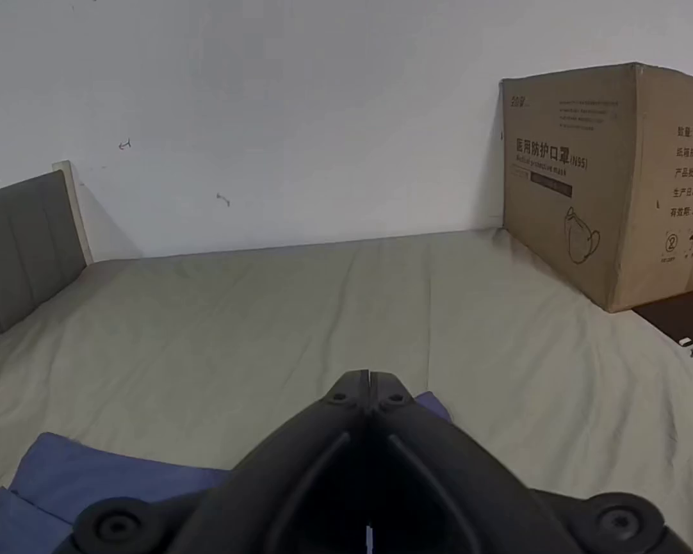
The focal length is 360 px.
Query: Give an estimate of the distance between the surface at (x=286, y=44) and the surface at (x=202, y=427). Tell me briefly.
Result: Straight line: 99.8 cm.
Query: At what distance from the camera does the surface at (x=588, y=364) appear? Tell me briefly.
Result: 50.3 cm from the camera.
Query: please estimate depth for the surface at (x=286, y=44)
Tell me briefly.
Result: I'd estimate 91.4 cm.
Query: camera to the surface at (x=202, y=427) distance pls
Tell me briefly.
Result: Looks like 47.5 cm.
